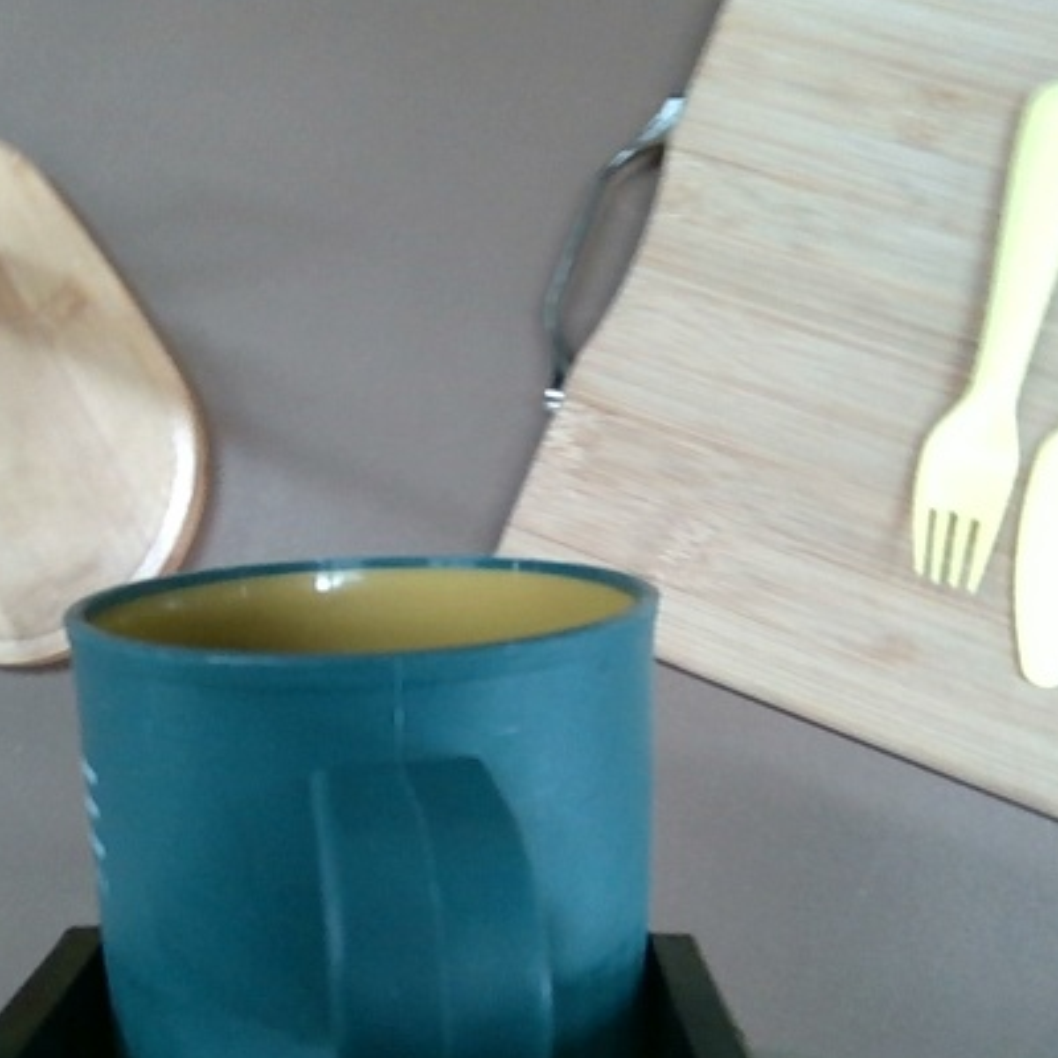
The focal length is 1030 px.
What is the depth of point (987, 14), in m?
0.32
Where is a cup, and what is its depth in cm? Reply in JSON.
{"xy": [368, 771], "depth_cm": 10.2}
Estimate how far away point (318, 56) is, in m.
0.38
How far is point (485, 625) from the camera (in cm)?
15.8
